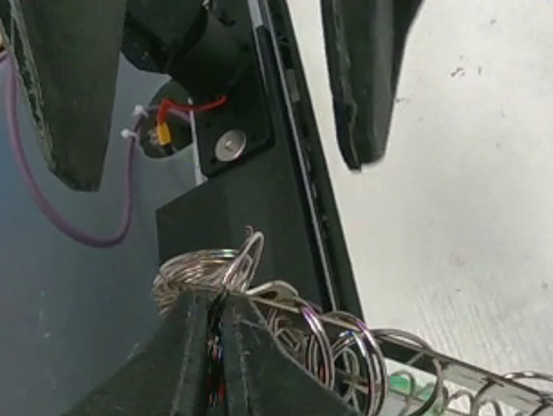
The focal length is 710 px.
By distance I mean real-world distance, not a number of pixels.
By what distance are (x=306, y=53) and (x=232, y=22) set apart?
0.267ft

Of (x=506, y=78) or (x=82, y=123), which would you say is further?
(x=506, y=78)

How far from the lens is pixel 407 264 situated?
1.471ft

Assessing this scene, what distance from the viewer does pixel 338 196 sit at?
19.81 inches

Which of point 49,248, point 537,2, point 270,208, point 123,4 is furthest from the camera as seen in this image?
point 49,248

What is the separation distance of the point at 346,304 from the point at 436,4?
0.233 metres

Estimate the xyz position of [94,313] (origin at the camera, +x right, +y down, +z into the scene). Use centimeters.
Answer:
(-15.4, 9.0, 59.4)

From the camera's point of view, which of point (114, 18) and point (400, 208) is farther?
point (400, 208)

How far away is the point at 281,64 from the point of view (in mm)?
596

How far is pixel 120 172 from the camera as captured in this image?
0.657 m

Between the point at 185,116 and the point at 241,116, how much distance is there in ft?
0.219

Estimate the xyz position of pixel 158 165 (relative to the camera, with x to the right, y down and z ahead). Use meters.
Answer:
(-0.106, -0.038, 0.630)

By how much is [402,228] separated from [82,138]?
1.142 ft

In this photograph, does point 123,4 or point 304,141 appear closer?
point 123,4

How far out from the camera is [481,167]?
450 mm

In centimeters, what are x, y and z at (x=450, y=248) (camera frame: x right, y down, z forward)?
(10.5, 2.5, 43.7)

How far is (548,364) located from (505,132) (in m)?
0.148

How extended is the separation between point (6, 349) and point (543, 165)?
485 millimetres

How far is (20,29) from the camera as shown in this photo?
4.88 inches

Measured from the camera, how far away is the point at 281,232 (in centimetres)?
51.4

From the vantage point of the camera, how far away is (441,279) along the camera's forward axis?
0.431 meters

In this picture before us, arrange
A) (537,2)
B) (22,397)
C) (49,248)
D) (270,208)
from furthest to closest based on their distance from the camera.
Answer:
(49,248) > (22,397) > (270,208) > (537,2)

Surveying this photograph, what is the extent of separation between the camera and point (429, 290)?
17.04 inches
